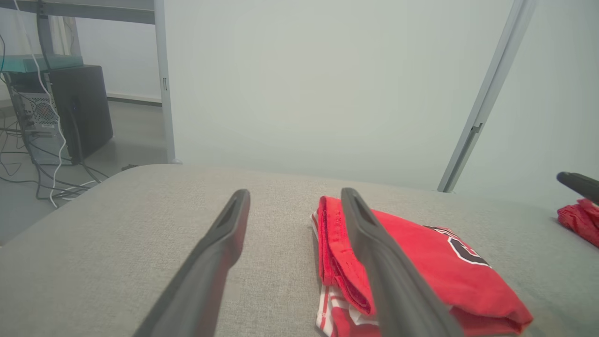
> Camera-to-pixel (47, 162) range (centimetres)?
105.0 cm
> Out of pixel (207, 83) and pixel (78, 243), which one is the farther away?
Pixel (207, 83)
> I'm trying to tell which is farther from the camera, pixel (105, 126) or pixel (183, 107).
Pixel (105, 126)
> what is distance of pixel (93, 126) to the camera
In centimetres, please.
120.0 cm
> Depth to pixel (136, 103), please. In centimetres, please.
251.1 cm
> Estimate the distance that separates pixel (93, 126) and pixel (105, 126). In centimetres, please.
9.9 cm
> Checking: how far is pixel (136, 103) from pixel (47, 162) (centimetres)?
175.5 cm
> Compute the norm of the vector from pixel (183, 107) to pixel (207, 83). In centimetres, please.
11.2 cm
